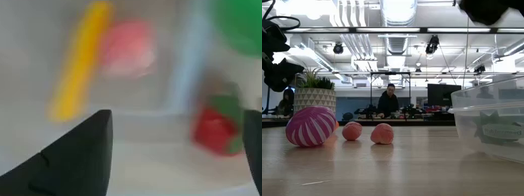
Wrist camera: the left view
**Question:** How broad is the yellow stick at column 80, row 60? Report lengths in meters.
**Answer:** I'd estimate 0.017 meters.

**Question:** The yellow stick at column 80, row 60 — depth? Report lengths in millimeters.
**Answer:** About 177 millimeters.

